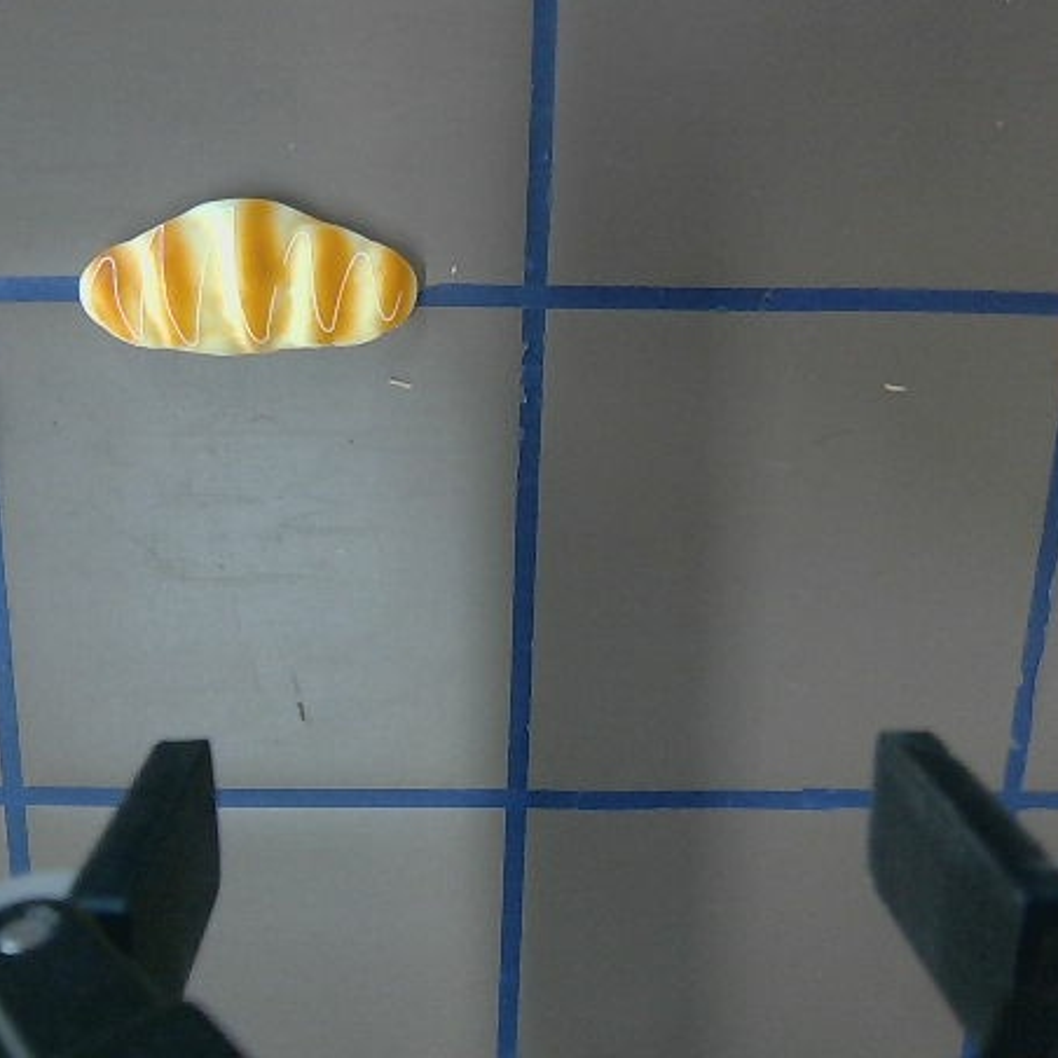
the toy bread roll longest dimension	14 centimeters.
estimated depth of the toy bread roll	43 centimeters.
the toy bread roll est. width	6 centimeters.
